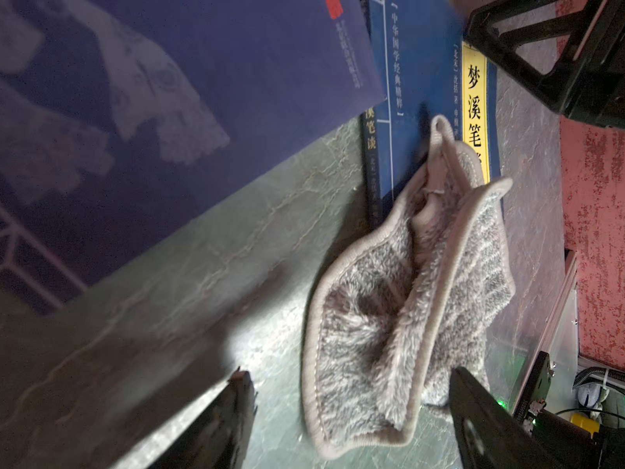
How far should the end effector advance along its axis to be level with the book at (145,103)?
19 mm
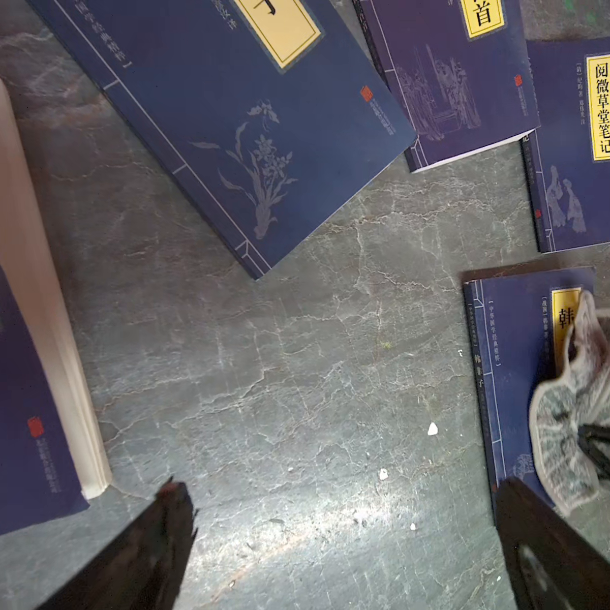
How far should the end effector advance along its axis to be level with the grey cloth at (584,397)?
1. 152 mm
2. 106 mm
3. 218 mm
1.
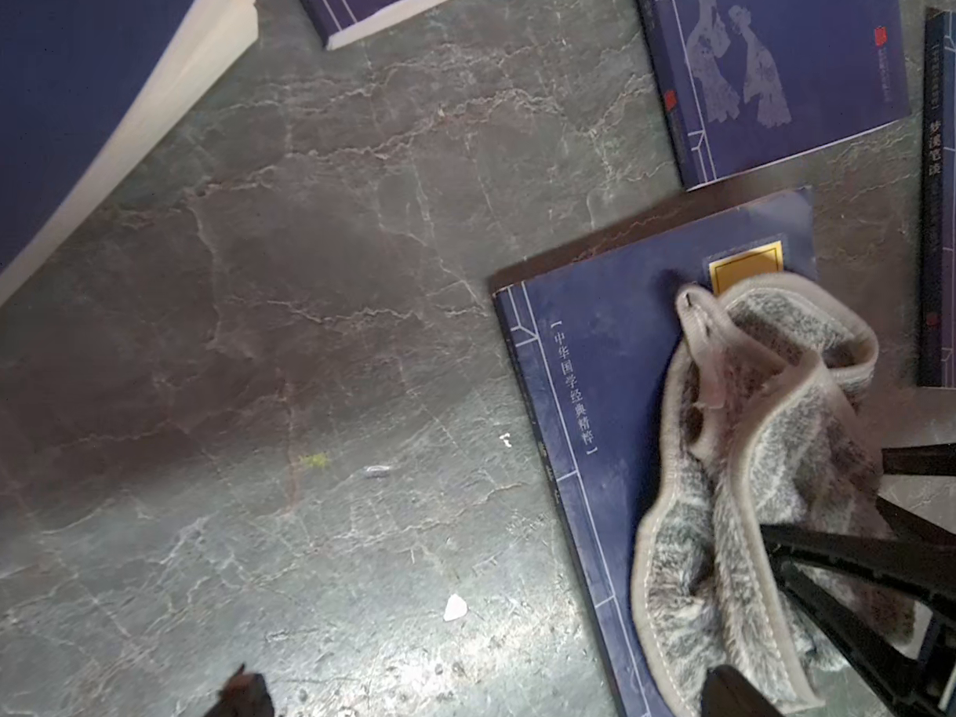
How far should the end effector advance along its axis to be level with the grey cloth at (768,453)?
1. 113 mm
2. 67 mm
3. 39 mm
1.
